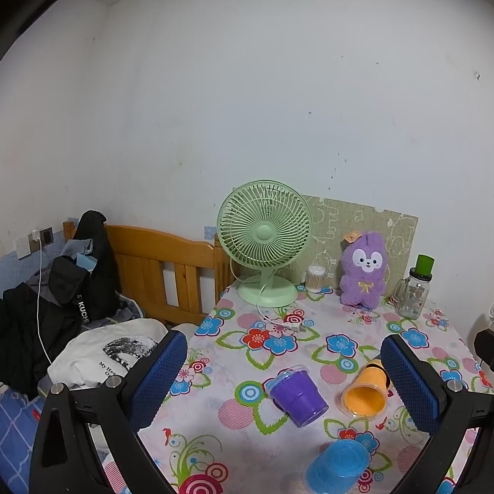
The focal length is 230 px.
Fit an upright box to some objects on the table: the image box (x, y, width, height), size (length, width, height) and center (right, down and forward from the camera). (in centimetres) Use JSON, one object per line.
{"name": "purple plastic cup", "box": [265, 366, 64, 62], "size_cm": [7.7, 6.2, 6.7], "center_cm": [6.3, 22.8, 27.9]}

